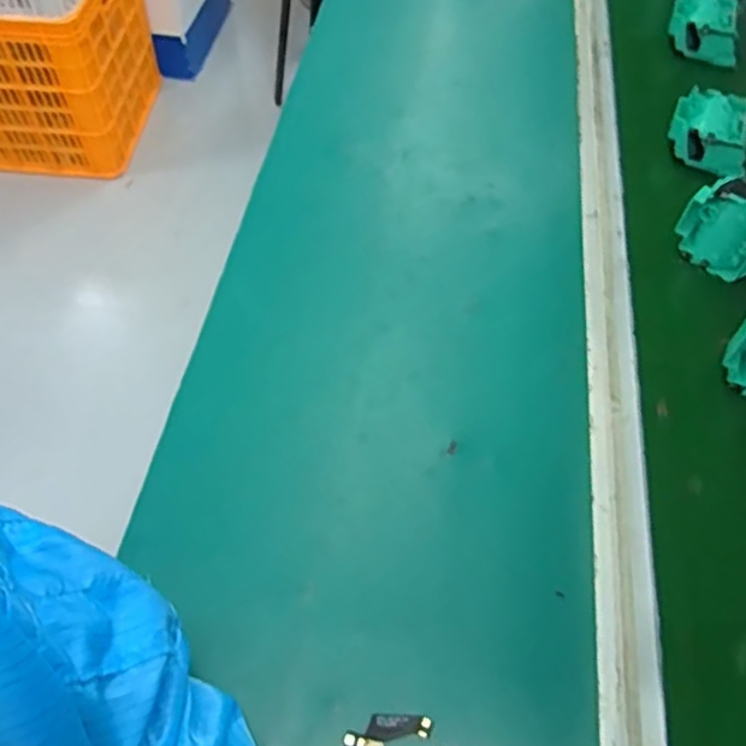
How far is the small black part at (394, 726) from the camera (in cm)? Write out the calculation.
Opposite edges: (365, 728), (433, 727)
Real size ≈ 3.8 cm
Size in the image = sqrt((433 - 365)^2 + (728 - 727)^2) = 68 px
Focal length ≈ 690 px
Depth = focal length * real size / size in the image = 690 * 3.8 / 68 = 38.6 cm
